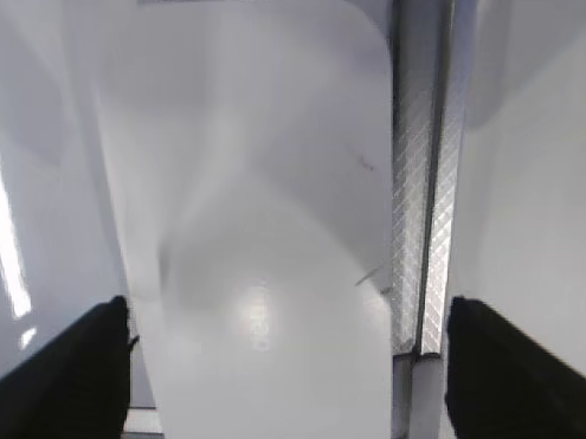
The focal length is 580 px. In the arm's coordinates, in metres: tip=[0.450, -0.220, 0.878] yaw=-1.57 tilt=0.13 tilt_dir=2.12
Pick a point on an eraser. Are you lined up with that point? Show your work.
Eraser: at (259, 240)
Where the gripper would land: (289, 302)
Error right in the image: about -0.007 m
Error up in the image: about 0.015 m
Image right, in the arm's axes = (cos(yaw), sin(yaw)) = (cos(-1.57), sin(-1.57)) = (0.001, -1.000)
Image up, in the arm's axes = (-sin(yaw), cos(yaw)) = (1.000, 0.001)
Move = error right * image right + error up * image up = -0.007 * (0.001, -1.000) + 0.015 * (1.000, 0.001) = (0.015, 0.007) m
New position = tip + move = (0.450, -0.220) + (0.015, 0.007) = (0.465, -0.213) m
Distance to move = sqrt(0.015^2 + 0.007^2) = 0.017 m
Lined up (within 0.02 m)? 0.017 < 0.02, so yes
